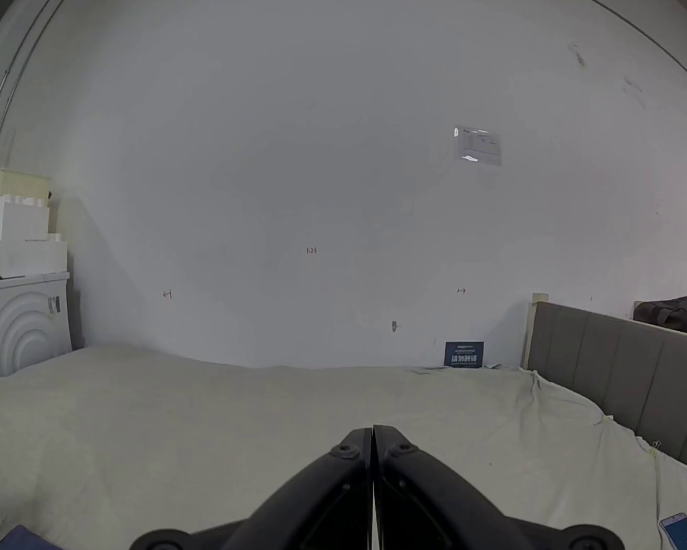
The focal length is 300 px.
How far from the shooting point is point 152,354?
1112 mm

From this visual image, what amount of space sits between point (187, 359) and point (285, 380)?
48.8 cm

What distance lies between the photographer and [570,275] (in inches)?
44.33

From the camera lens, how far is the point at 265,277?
1156 mm

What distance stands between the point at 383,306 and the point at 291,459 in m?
0.72

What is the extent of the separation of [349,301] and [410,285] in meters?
0.24

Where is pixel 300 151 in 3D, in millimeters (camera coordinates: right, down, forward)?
(-178, -494, 1140)

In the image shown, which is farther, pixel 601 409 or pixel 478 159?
pixel 478 159

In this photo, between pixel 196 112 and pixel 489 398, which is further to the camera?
pixel 196 112

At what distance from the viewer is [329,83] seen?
1125mm

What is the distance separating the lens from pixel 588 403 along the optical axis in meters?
0.60

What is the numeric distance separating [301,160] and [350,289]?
55.1cm

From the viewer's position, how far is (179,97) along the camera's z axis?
1.14 metres

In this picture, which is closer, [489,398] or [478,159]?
[489,398]

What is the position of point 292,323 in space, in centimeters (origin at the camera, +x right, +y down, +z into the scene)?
(-20.2, 18.6, 115.7)

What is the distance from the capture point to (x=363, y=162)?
1.14 m

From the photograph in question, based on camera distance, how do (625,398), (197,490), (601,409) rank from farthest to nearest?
(601,409)
(625,398)
(197,490)

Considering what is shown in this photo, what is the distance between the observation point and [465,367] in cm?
114.7

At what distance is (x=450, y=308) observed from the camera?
1144 mm

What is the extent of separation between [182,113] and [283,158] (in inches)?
22.90

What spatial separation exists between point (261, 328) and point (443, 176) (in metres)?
0.95

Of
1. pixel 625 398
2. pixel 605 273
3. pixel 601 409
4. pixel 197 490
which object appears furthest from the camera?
pixel 605 273

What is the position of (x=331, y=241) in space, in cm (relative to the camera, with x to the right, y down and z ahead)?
(-4.5, -13.0, 114.7)
